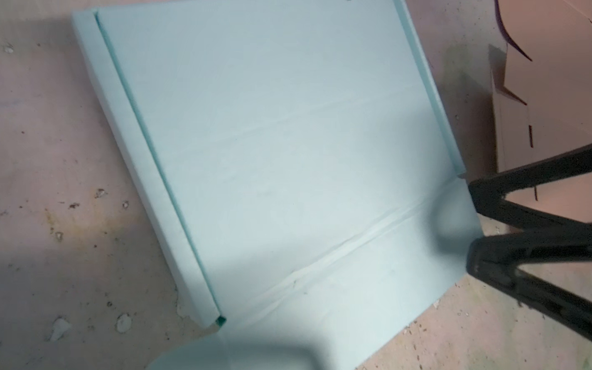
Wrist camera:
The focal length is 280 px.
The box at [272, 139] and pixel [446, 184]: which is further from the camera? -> It would be pixel [446, 184].
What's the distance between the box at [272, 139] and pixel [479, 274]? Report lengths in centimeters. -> 10.0 cm
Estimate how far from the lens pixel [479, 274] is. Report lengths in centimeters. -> Roughly 12.8 cm.
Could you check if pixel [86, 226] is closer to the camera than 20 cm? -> Yes.
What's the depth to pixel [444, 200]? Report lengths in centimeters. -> It's about 15.5 cm away.
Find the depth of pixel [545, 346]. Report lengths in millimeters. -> 254 mm.
